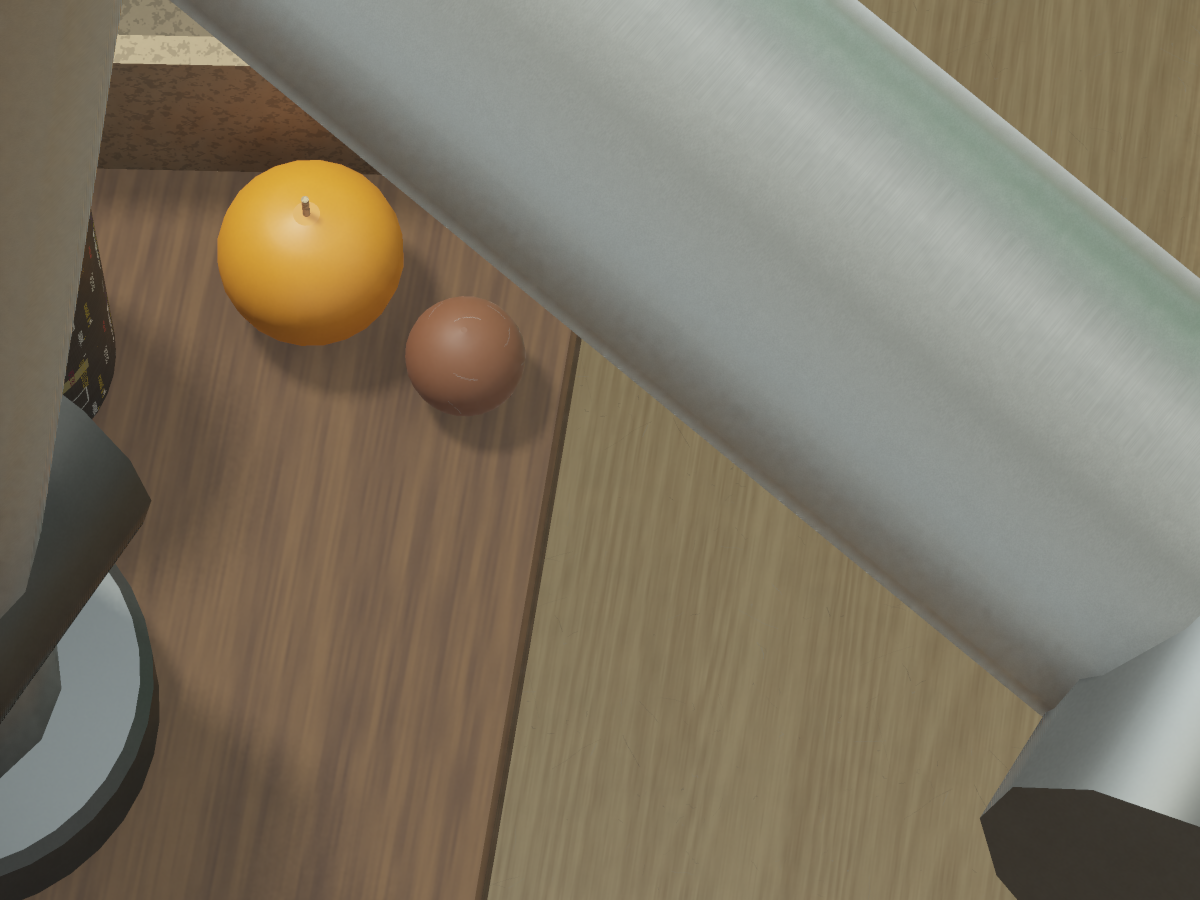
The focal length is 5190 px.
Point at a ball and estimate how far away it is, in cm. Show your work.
Location: (465, 356)
Edges: (405, 356), (524, 356)
Size in the image = 524 − 405 = 119 px
True size ≈ 3.9 cm
Depth = focal length × true size / size in the image = 5190 × 3.9 / 119 = 170.1 cm
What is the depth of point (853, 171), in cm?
93.8
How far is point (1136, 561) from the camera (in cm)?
93.2
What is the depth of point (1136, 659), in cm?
93.6
